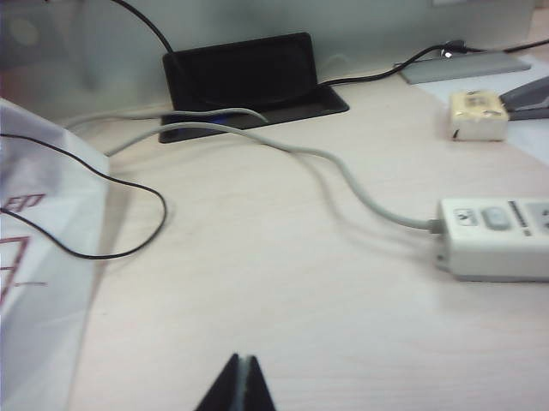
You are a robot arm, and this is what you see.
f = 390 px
To get my fingers lined up with the button at pixel (496, 220), which way and how far do I move sideways? No need to be exact.
Answer:
That's 152 mm right.
What is the depth gap between the gripper fingertips and the button at pixel (496, 220), along the approach direction only? No need to be exact.
Answer:
Still 164 mm.
How far does the power strip at pixel (494, 239) sit to either side of the jaws? No need to be exact.
Answer:
Just about 145 mm right.
How much distance separates the camera from the power strip at pixel (494, 239)? No need to be exact.
Answer:
252 mm.
